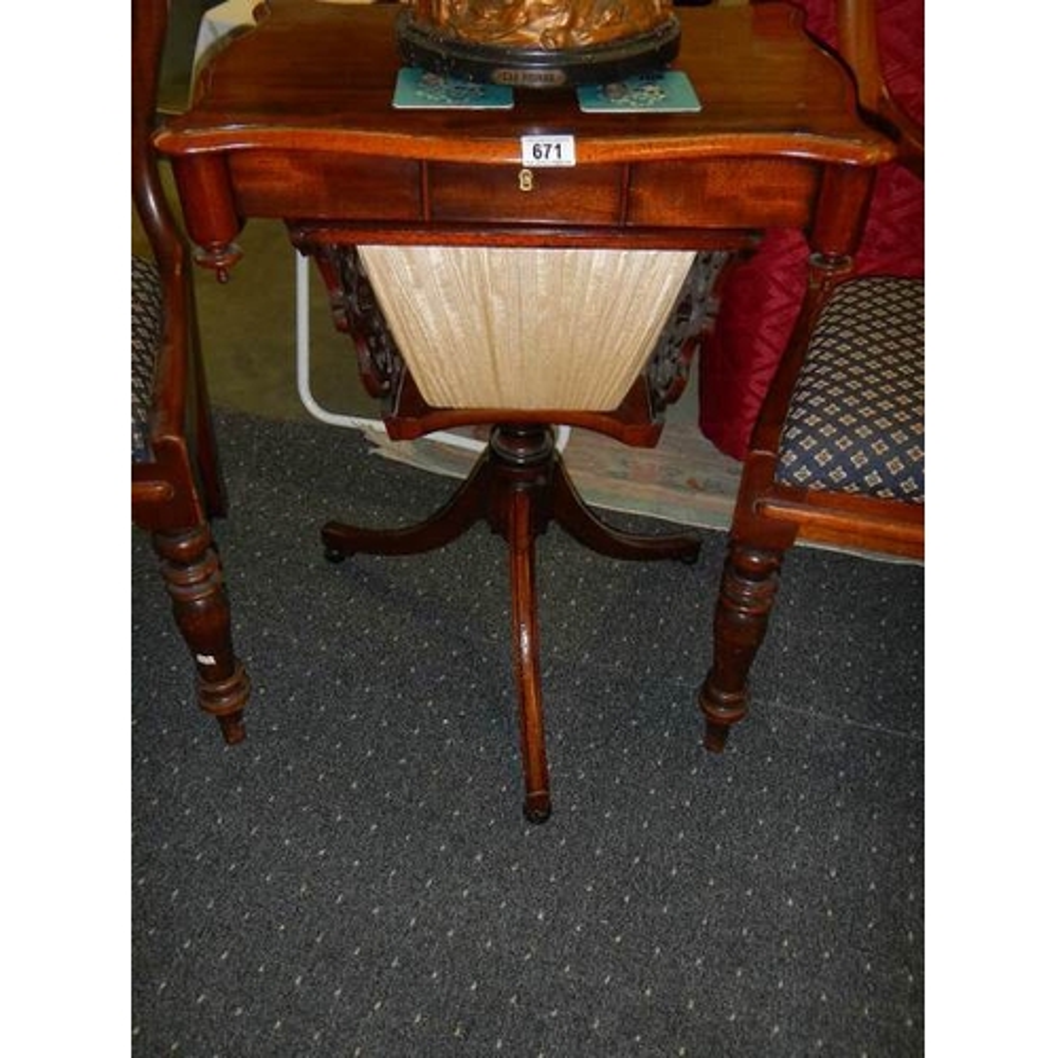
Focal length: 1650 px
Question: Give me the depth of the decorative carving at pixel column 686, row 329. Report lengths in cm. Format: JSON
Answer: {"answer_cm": 157.8}

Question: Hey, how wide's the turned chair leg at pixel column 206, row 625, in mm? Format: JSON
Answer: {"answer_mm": 50}

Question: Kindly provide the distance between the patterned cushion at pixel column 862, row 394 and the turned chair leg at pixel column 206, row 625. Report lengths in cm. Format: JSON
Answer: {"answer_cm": 67.7}

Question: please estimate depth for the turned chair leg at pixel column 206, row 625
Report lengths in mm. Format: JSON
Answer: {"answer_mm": 1641}

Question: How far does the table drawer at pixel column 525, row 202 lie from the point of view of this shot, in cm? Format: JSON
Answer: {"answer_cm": 142.1}

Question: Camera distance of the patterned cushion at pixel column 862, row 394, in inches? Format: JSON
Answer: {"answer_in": 60.9}

